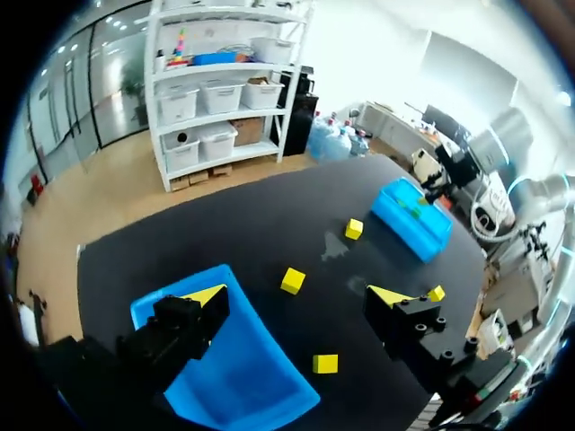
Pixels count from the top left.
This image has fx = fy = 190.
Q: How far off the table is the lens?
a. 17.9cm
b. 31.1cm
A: b
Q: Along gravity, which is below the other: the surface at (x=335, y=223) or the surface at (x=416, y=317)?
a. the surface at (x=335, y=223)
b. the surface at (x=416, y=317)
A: a
